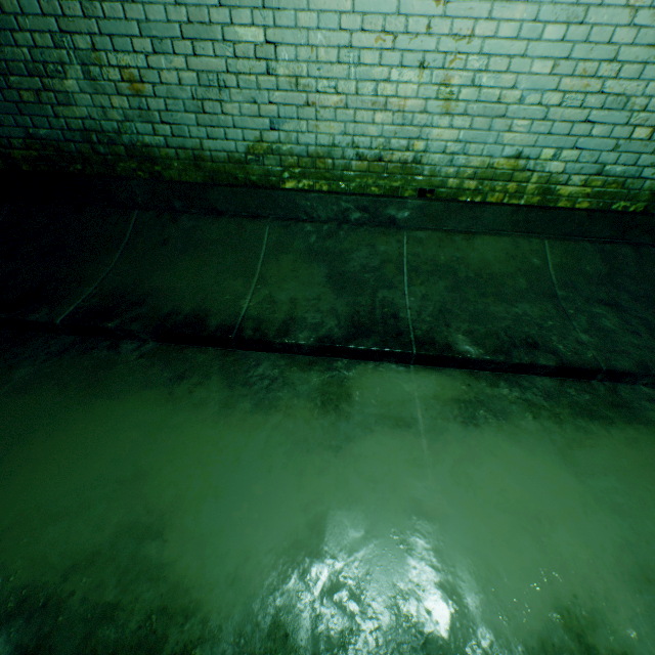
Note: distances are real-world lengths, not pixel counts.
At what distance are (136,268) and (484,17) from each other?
3195 millimetres

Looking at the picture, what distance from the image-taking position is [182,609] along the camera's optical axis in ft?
4.02

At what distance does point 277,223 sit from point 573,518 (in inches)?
113

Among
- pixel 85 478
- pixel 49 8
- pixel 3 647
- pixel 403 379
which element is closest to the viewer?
pixel 3 647

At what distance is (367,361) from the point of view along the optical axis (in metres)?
2.31

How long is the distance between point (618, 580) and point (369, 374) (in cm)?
145

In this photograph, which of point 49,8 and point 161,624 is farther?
point 49,8

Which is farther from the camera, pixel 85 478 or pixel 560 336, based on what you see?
pixel 560 336

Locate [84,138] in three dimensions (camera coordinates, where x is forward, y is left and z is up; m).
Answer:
(2.92, 2.17, 1.69)

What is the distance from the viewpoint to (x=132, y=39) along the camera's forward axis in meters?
2.46

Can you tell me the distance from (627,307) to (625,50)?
6.03 feet

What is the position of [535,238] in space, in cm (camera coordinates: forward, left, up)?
(295, -188, 80)

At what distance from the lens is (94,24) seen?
242 cm

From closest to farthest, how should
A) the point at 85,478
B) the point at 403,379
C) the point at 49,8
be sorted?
the point at 85,478
the point at 403,379
the point at 49,8

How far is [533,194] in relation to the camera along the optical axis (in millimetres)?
2914

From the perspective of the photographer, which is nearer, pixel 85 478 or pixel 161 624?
pixel 161 624

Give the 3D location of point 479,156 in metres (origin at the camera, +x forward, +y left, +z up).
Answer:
(2.76, -1.28, 1.44)

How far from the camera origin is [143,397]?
1.98 m

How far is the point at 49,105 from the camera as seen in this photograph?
2783 millimetres

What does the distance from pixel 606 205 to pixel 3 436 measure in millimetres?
4677

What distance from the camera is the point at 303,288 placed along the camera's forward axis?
2.69 meters

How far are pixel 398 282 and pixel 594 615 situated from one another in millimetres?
2147

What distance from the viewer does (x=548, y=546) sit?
4.74 ft
